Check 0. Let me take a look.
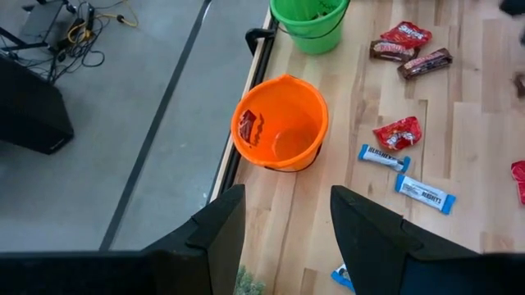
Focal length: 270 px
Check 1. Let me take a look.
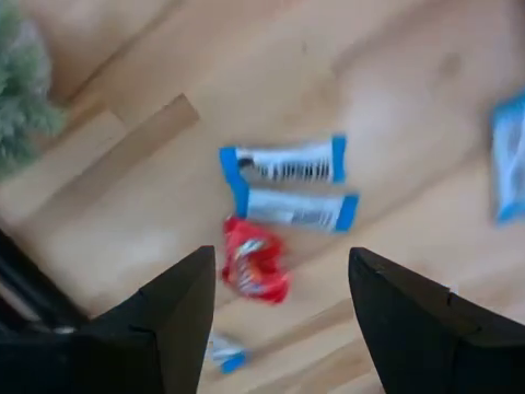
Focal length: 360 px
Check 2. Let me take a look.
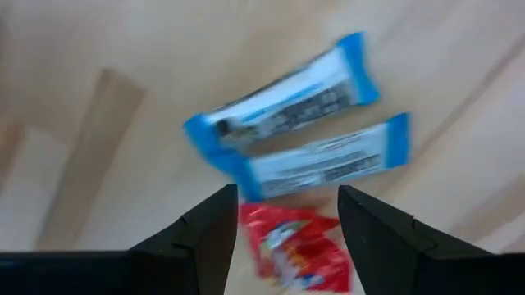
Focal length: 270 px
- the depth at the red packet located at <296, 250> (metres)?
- 0.15 m
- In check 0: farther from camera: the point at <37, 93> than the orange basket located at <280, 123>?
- yes
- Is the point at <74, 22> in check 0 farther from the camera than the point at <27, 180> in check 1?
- yes
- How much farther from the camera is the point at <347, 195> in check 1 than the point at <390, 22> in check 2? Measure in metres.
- 0.15 m
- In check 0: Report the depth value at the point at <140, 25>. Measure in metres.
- 2.26 m
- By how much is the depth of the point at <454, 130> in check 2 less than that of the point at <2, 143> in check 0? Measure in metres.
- 2.09 m
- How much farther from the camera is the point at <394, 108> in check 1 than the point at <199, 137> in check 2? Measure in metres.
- 0.13 m
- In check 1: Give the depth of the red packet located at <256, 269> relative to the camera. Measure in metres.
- 0.28 m
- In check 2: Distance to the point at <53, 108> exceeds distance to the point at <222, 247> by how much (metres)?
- 0.06 m
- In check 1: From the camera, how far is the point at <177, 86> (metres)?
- 0.25 m
